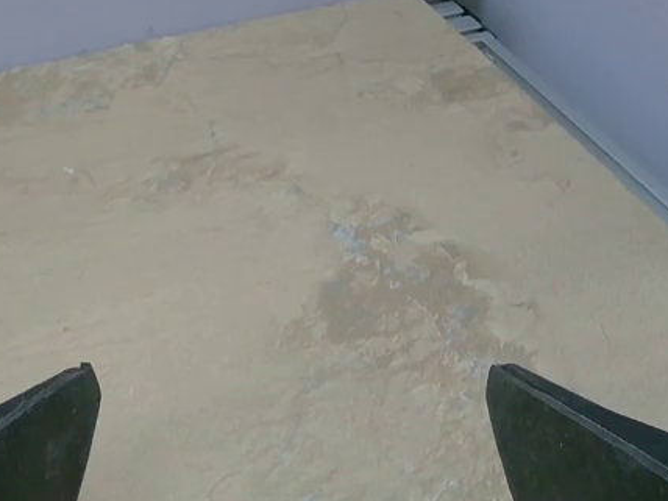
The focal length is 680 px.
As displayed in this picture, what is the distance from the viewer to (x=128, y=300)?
0.318 metres

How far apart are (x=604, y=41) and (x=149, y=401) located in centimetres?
35.9

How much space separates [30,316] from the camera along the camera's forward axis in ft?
1.026

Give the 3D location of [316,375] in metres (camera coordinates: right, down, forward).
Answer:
(-0.008, 0.052, 0.287)

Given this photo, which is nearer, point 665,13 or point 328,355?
point 328,355

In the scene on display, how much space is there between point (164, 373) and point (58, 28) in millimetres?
309

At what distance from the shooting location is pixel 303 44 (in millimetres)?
487

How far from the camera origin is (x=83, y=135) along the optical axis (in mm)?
414

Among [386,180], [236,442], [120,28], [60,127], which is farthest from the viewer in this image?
[120,28]

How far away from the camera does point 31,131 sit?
420 mm

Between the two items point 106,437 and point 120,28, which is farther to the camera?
point 120,28

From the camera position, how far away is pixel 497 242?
1.111ft

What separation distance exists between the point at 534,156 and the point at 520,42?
0.188 metres

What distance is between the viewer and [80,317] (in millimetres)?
311

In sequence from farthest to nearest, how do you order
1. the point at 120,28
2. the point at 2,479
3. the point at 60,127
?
the point at 120,28, the point at 60,127, the point at 2,479

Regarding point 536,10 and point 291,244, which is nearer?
point 291,244

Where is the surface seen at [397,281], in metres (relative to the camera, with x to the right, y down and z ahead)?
(0.029, 0.014, 0.322)

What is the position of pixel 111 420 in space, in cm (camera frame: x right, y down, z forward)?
(-9.0, 6.9, 27.3)

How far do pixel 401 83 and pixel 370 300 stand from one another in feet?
0.618

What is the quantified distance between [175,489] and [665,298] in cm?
22.6

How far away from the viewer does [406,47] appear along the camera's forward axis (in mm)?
477

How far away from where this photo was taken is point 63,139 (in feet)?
1.355

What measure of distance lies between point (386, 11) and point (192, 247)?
0.278m
